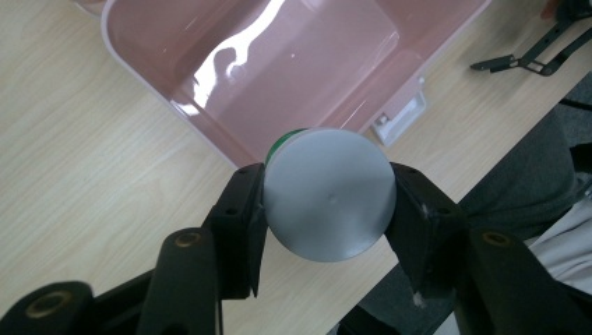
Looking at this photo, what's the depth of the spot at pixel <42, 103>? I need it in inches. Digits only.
10.9

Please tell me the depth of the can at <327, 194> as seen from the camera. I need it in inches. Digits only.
3.5

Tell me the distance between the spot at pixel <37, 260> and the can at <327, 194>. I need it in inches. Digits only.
13.4

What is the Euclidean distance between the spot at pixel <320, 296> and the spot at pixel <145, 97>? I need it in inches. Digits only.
11.0

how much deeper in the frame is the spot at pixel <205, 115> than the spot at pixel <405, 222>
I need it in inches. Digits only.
8.4

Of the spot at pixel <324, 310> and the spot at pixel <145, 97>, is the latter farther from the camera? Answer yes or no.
no

